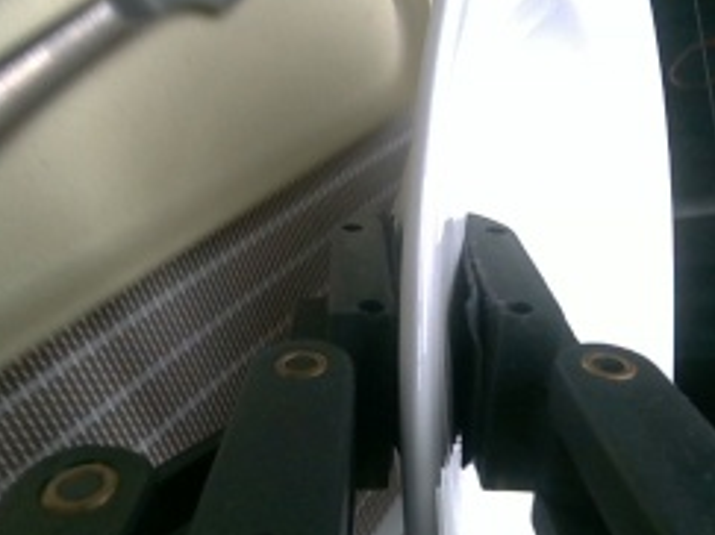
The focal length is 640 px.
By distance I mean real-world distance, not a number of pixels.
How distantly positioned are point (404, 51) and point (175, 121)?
0.345 feet

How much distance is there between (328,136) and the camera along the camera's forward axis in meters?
0.20

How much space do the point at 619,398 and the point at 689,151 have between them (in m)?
1.73

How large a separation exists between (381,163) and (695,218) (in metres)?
1.60

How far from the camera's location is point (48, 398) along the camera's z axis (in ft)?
0.42

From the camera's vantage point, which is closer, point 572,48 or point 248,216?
point 248,216

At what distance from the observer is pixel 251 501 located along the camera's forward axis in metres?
0.05

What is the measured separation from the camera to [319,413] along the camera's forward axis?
0.07 metres

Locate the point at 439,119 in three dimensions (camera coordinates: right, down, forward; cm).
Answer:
(1.0, -1.9, 8.0)

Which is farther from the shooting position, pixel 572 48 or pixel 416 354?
pixel 572 48

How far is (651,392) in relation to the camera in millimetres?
67

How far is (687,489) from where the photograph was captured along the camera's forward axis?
0.175 feet

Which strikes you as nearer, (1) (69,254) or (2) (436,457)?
(2) (436,457)

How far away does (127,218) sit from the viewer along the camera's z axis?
0.14m

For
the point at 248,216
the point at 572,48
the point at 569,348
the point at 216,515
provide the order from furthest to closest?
the point at 572,48
the point at 248,216
the point at 569,348
the point at 216,515

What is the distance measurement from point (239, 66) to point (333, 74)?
0.127 ft

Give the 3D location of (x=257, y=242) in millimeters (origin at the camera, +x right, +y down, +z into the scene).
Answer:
(-27, -7, 175)

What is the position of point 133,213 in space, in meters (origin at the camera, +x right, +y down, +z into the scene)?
(-0.049, -0.012, 0.142)

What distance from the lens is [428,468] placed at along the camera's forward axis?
3.01 inches

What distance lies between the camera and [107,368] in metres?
0.14

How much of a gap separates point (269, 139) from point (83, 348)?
0.07m

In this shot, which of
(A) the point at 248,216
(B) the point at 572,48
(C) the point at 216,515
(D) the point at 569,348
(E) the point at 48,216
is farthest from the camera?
(B) the point at 572,48

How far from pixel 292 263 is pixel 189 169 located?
0.04 m
